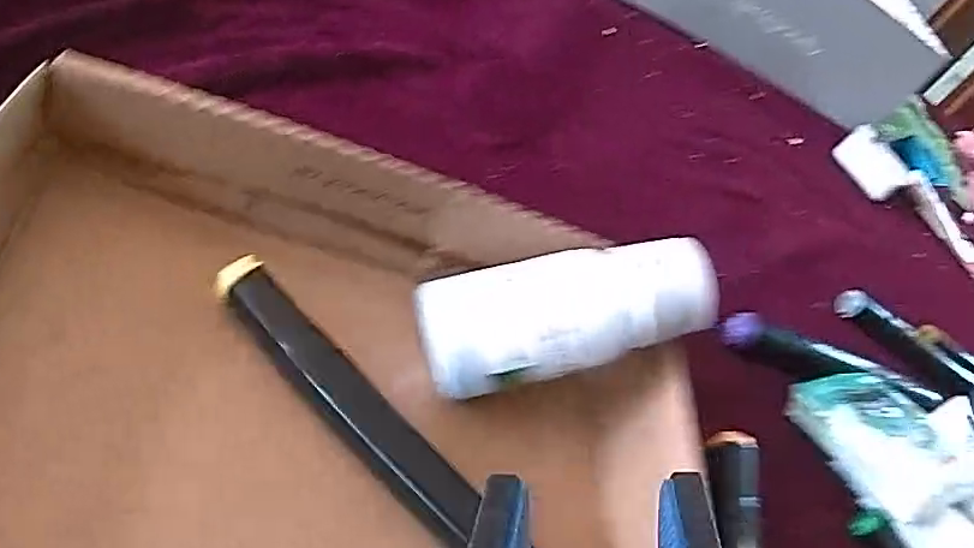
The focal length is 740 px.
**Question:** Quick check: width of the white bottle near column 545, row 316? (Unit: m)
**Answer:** 0.033 m

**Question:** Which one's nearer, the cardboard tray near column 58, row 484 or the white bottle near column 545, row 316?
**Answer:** the cardboard tray

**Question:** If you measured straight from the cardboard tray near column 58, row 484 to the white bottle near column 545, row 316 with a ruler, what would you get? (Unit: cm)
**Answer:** 13.2 cm

